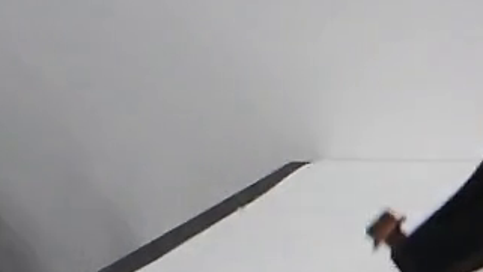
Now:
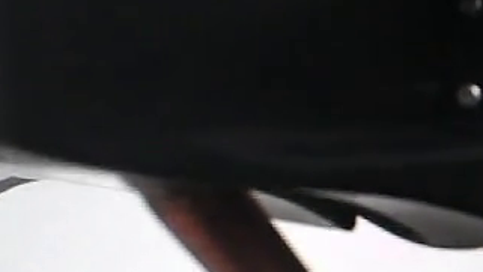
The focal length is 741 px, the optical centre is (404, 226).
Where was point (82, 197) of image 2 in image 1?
[352, 168]
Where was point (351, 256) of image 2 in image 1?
out of view
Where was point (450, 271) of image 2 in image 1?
out of view
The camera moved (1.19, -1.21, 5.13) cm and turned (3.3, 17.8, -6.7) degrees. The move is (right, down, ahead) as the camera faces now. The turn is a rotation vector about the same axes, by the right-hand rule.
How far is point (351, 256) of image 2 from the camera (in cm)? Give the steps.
In image 1: out of view, so can't triangulate
Estimated depth ≈ 69.2 cm
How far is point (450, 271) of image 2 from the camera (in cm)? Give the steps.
In image 1: out of view, so can't triangulate
Estimated depth ≈ 67.8 cm
